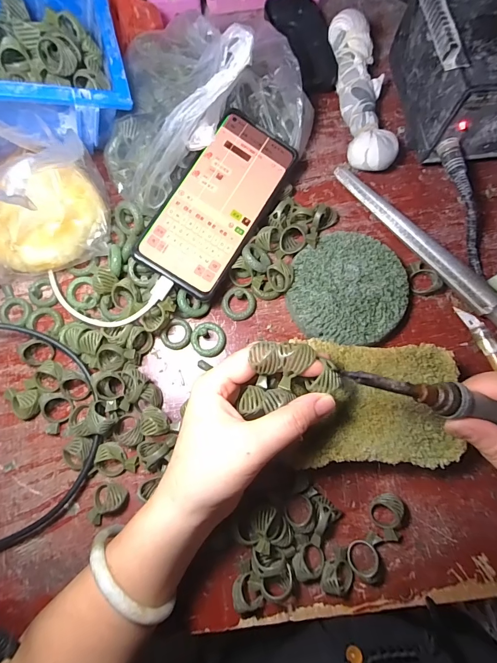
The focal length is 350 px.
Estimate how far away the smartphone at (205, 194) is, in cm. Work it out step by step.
Edges: (263, 131), (168, 280)
Actual span parallel to the image plane ~ 15.4 cm
Span in the image = sqrt((263 - 168)**2 + (280 - 131)**2) = 177 px
Depth = focal length * actual span / span in the image = 350 * 15.4 / 177 = 30.5 cm
